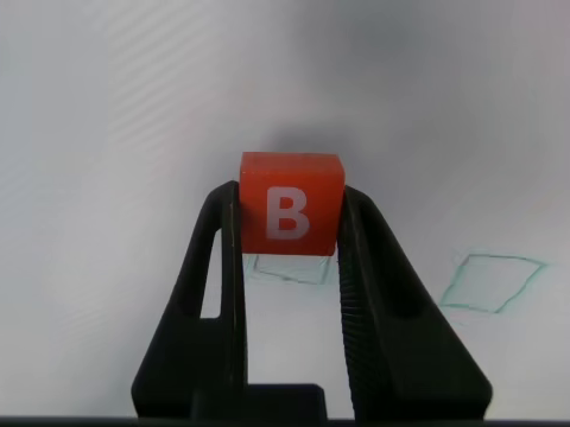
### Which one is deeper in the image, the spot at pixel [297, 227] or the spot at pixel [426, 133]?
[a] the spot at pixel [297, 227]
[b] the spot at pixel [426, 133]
b

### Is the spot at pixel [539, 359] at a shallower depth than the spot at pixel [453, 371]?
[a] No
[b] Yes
a

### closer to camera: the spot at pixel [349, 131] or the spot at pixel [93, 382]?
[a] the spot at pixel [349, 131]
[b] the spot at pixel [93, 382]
a

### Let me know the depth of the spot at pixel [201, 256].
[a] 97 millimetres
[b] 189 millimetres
a

